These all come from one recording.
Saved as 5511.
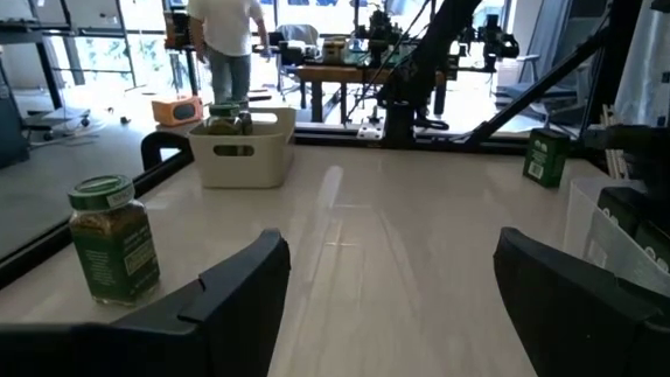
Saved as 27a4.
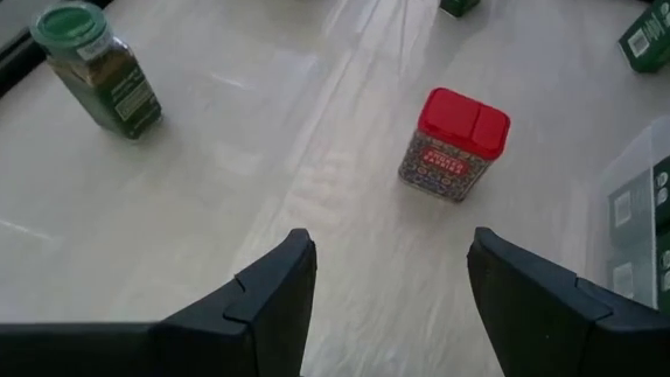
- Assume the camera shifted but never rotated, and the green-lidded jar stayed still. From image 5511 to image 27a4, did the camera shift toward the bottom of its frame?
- yes
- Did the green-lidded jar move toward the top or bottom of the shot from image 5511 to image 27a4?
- top
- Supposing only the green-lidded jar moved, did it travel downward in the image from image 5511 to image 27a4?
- no
